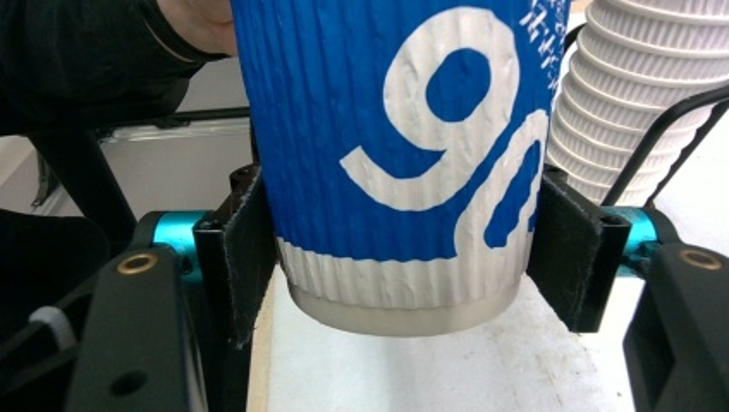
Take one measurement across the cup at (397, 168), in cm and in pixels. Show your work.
True size ≈ 6.0 cm
Opposite edges: (262, 168), (542, 168)
Size in pixels = 542 - 262 = 280 px
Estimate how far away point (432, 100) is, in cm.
6.3
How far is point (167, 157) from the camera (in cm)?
131.7
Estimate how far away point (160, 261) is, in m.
0.070
